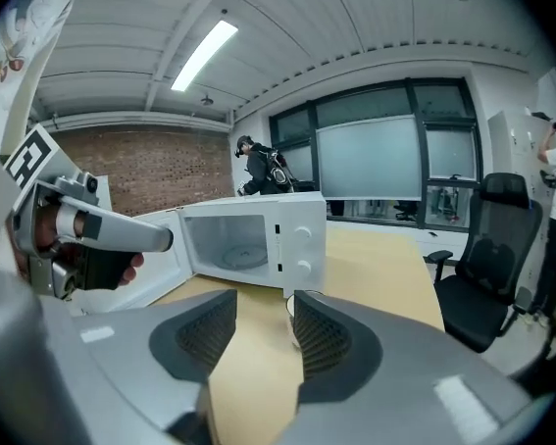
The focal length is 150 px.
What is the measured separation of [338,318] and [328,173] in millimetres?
2595

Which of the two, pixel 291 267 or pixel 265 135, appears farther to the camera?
pixel 265 135

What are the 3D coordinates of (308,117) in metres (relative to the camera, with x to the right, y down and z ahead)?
(0.566, -1.865, 2.293)

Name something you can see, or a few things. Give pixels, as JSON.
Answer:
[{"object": "cup", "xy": [291, 308]}]

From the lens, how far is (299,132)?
254.3 cm

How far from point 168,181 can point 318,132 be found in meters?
2.854

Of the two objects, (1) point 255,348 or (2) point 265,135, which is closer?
(1) point 255,348

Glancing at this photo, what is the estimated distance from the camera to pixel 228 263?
47.6cm

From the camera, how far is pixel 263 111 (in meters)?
2.470

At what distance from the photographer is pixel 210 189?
3026 mm

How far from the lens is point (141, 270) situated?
0.297 metres

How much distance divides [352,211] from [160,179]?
341.6 centimetres

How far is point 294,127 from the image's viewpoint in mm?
2576

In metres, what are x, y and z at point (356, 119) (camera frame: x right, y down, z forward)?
(1.250, -1.601, 1.908)

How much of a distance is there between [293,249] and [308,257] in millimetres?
35

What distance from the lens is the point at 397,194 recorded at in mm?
1819

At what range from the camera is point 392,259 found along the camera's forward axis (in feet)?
1.607

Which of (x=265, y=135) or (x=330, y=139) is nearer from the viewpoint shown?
(x=330, y=139)
